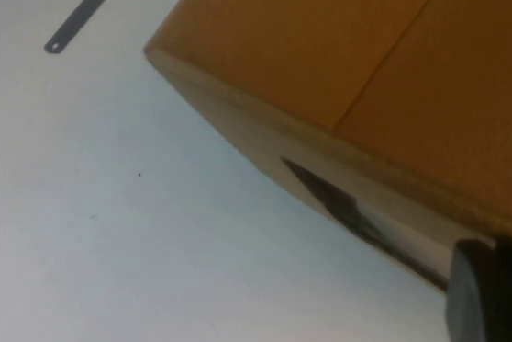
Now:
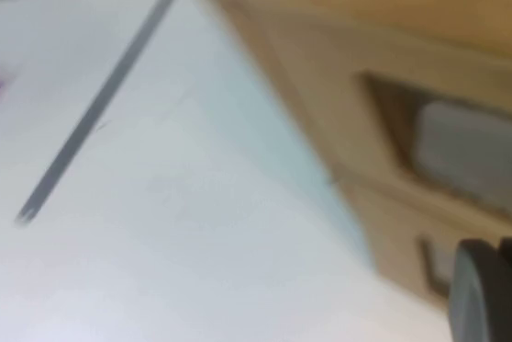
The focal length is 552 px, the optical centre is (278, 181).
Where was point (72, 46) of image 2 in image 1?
out of view
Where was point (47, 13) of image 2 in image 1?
out of view
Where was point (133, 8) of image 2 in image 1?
out of view
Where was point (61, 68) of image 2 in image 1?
out of view
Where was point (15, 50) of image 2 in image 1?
out of view
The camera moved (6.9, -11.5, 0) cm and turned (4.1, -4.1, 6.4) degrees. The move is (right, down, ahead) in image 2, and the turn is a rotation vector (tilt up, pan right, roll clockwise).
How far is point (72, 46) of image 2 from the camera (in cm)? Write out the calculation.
Match in image 1: out of view, so can't triangulate
Estimated depth ≈ 83.1 cm
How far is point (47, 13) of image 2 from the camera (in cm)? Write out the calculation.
Match in image 1: out of view, so can't triangulate
Estimated depth ≈ 92.5 cm
